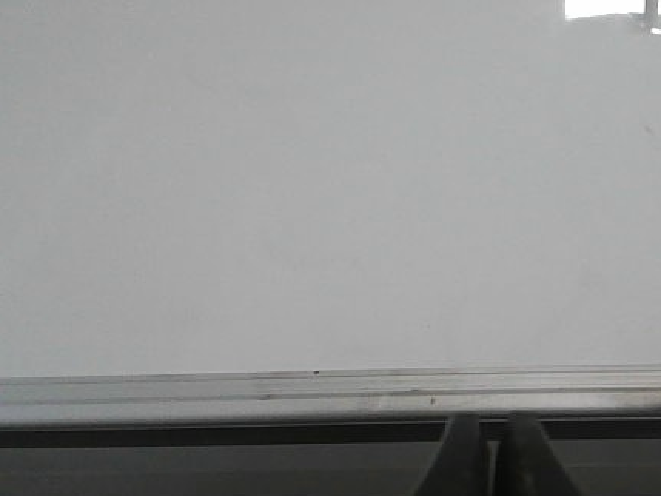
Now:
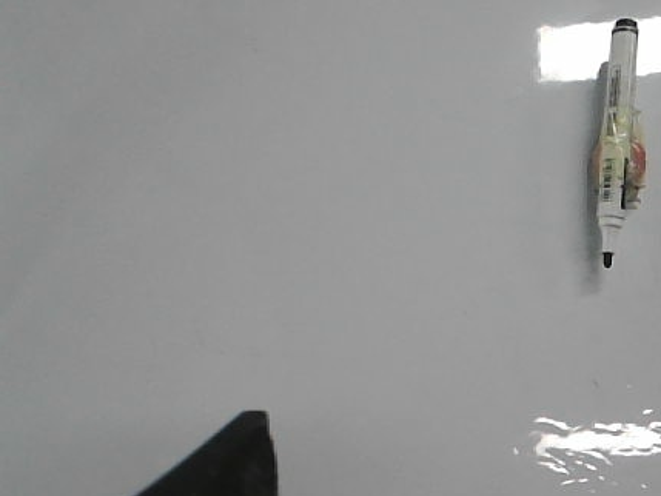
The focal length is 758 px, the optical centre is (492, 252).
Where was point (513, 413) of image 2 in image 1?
[552, 160]
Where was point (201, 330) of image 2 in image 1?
[192, 64]
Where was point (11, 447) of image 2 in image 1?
out of view
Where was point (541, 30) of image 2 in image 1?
out of view
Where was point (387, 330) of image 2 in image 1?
[406, 69]
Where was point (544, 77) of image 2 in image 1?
out of view
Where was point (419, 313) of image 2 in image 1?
[444, 51]
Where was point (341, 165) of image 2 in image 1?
out of view
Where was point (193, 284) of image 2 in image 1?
[184, 15]
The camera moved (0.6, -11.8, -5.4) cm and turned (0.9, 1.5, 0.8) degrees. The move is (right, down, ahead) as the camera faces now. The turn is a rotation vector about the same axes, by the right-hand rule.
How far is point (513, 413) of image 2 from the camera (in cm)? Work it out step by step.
In image 1: (552, 160)
Lens distortion: small
Without the rotation = (552, 160) rotated by (-0.9, -1.5, -0.8) degrees = (531, 172)
Disparity in y = 172 − 413 = -241 px
Pixels from centre = 172 − 252 = -80 px
Depth = (focal length × move down − pixels from centre × move ahead) / disparity = (758 × (-11.8) − (-80) × (-5.4)) / (-241) = (-8944.4 − 432) / (-241) = -9376.4 / (-241) = 38.9 cm
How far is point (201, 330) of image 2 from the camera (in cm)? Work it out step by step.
In image 1: (192, 64)
Lens distortion: small
Without the rotation = (192, 64) rotated by (-0.9, -1.5, -0.8) degrees = (167, 79)
Disparity in y = 79 − 330 = -251 px
Pixels from centre = 79 − 252 = -173 px
Depth = (focal length × move down − pixels from centre × move ahead) / disparity = (758 × (-11.8) − (-173) × (-5.4)) / (-251) = (-8944.4 − 934.2) / (-251) = -9878.6 / (-251) = 39.4 cm
